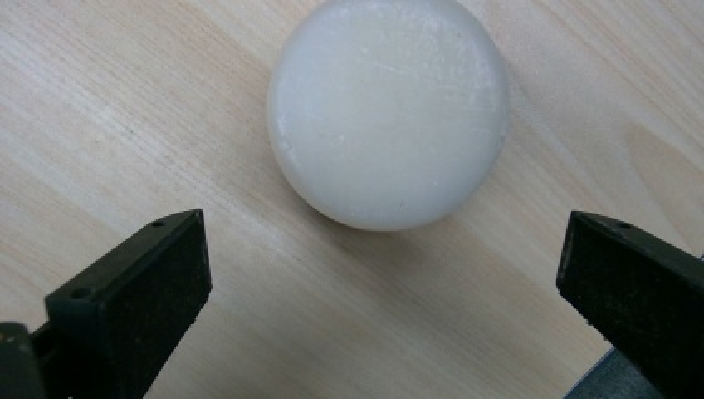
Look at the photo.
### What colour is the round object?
White

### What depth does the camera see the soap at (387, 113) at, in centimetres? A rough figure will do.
10 centimetres

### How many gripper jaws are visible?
Two jaws

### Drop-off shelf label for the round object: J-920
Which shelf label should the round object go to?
Shelf J-920

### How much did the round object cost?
Can't tell from the photo

